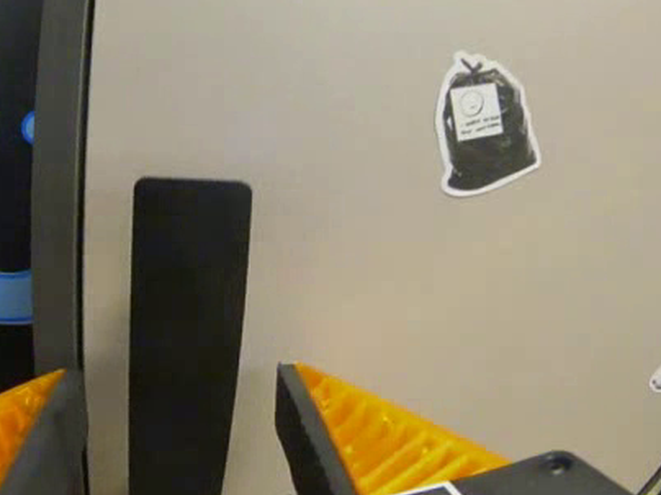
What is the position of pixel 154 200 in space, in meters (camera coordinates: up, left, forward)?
(0.018, 0.059, 0.172)

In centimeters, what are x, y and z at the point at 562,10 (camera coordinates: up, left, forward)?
(10.0, -10.1, 18.5)

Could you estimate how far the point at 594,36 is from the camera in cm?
19.2

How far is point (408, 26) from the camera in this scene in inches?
6.68

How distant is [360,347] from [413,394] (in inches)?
1.36

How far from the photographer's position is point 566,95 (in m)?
0.193

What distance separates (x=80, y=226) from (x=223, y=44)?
0.286 feet

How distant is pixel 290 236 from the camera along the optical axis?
7.25 inches

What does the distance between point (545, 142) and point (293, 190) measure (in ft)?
0.331

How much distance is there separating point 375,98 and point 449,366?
11.8cm

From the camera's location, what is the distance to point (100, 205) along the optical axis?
0.555 feet

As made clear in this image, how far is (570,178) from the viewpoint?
0.203 metres

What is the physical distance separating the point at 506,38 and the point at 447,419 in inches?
6.66

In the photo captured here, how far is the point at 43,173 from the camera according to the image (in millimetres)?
159

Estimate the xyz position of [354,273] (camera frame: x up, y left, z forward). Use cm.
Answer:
(-1.1, -0.9, 18.9)

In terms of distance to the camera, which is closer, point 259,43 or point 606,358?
point 259,43

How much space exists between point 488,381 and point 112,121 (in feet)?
0.609

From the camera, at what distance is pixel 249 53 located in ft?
0.545

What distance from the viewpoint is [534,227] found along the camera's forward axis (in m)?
0.202
